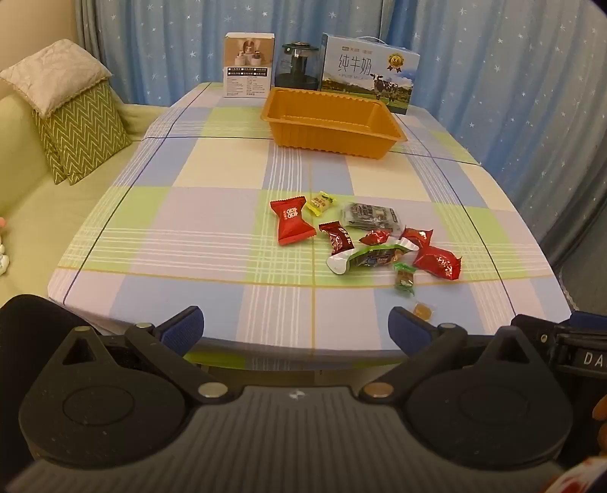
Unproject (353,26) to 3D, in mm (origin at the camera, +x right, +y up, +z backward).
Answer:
(186, 699, -723)

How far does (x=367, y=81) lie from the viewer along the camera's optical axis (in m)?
0.70

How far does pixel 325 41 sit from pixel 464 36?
532mm

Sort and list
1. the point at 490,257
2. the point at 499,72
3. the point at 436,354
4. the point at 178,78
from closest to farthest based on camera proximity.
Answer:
the point at 436,354 < the point at 490,257 < the point at 499,72 < the point at 178,78

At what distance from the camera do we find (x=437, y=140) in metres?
0.67

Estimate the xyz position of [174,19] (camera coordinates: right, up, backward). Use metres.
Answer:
(-0.545, 0.988, -0.893)

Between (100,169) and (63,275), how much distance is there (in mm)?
961

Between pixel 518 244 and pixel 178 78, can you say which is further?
pixel 178 78

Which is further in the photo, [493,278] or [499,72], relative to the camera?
[499,72]

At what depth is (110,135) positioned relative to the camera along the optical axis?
1025mm

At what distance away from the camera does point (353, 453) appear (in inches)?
1.61

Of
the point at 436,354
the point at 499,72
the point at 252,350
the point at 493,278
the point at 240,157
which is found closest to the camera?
the point at 436,354

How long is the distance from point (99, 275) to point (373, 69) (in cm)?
80.2

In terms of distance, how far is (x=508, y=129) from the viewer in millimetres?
845

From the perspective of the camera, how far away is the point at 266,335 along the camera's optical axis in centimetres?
27.3

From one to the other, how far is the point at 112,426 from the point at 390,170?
55.8 centimetres

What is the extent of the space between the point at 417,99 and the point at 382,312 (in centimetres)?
92.7

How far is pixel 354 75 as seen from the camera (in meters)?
0.69

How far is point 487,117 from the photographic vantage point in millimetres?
826

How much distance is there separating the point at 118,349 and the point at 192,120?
64.0cm

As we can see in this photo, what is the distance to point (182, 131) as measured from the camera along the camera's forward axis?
1.826 ft

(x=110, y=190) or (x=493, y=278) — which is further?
(x=110, y=190)

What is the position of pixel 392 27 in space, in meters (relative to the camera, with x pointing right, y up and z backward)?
(0.347, 0.766, -0.765)
